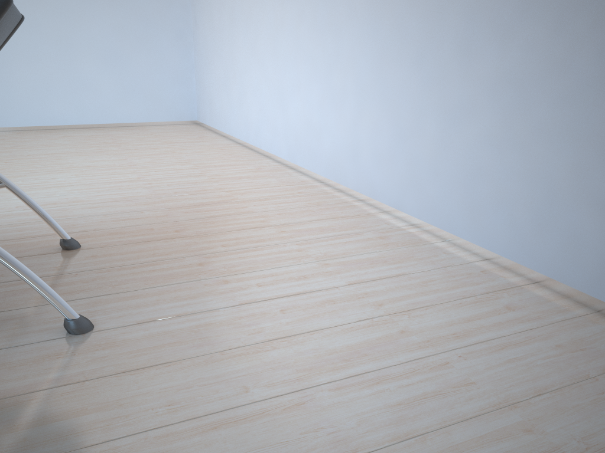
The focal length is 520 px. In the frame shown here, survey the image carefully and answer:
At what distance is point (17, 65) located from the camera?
5.42 meters

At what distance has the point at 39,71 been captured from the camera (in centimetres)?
551

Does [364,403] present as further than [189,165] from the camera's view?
No

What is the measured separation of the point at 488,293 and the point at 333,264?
0.58 metres

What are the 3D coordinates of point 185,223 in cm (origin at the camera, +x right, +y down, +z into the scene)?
(-57, -1, 254)

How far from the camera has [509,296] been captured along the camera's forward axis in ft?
5.92

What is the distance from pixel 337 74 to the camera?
3.08 meters

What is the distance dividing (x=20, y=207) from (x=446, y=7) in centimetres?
233

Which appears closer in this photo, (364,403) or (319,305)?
(364,403)

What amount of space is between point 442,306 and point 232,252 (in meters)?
0.89

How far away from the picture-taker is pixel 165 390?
4.18 ft

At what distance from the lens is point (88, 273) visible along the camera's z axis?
1.95m

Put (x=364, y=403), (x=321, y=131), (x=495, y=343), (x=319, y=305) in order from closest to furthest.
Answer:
(x=364, y=403)
(x=495, y=343)
(x=319, y=305)
(x=321, y=131)

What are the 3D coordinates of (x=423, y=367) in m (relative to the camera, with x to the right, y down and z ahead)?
(0.32, 0.37, 1.38)

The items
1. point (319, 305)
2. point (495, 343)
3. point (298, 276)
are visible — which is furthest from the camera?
point (298, 276)

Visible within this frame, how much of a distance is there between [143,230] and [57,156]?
224cm

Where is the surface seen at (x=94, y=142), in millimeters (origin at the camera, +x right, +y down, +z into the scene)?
(-1940, -787, 4895)

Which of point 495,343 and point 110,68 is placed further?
point 110,68

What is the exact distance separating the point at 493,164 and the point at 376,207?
2.93 feet

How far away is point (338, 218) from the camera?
2660mm

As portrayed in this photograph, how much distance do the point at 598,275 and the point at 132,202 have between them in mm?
2278

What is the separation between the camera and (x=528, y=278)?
195 centimetres

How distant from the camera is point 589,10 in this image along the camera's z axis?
5.28 feet
